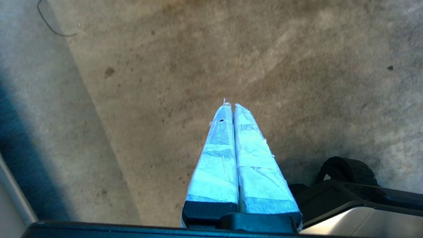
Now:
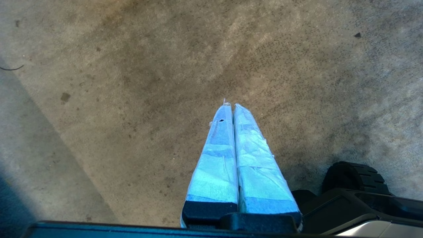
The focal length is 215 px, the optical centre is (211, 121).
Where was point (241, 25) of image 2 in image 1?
[289, 38]
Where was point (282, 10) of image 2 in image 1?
[329, 32]
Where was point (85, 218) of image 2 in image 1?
[100, 192]
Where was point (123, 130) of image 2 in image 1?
[158, 113]
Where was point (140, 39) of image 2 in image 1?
[195, 31]
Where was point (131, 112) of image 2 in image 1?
[169, 98]
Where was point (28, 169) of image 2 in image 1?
[57, 134]
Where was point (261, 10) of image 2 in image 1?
[310, 28]
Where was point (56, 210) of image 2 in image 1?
[74, 179]
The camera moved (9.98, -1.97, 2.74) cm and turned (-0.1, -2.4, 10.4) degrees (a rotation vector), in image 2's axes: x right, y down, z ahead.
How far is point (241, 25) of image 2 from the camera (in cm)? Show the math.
In image 1: (289, 38)
Lens distortion: small
With the camera's turn undone = (289, 38) rotated by (0.1, 2.4, -10.4) degrees = (283, 23)
Disparity in x = 283 - 241 = 42 px
Pixels from centre = 283 - 211 = 72 px
Depth = (focal length * move right - pixels from centre * move ahead) / disparity = (215 * 9.98 - 72 * 2.74) / 42 = (2145.7 - 197.28) / 42 = 1948.42 / 42 = 46.4 cm
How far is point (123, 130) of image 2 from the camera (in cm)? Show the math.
In image 1: (158, 113)
Lens distortion: small
With the camera's turn undone = (158, 113) rotated by (0.1, 2.4, -10.4) degrees = (167, 122)
Disparity in x = 167 - 123 = 44 px
Pixels from centre = 167 - 211 = -44 px
Depth = (focal length * move right - pixels from centre * move ahead) / disparity = (215 * 9.98 - (-44) * 2.74) / 44 = (2145.7 - (-120.56)) / 44 = 2266.26 / 44 = 51.5 cm
